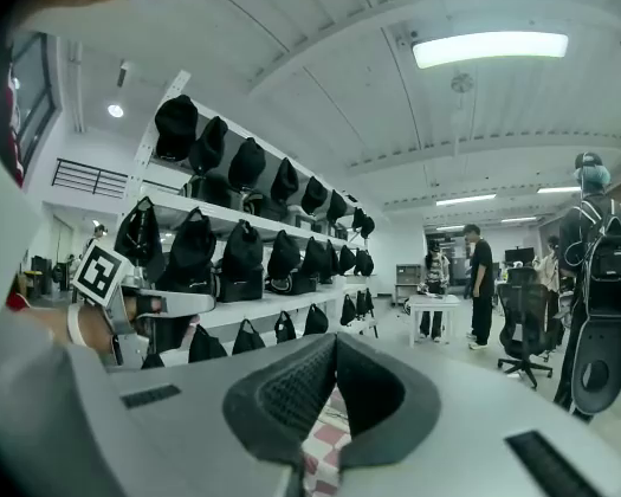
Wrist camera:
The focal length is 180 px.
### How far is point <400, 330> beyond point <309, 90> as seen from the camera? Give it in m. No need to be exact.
1.4 m.

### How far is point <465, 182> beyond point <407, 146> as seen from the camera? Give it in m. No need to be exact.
0.6 m.

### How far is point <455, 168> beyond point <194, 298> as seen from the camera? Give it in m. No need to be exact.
2.1 m.

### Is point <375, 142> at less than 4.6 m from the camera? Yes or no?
Yes.

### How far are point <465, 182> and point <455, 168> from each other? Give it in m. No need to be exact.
0.7 m.

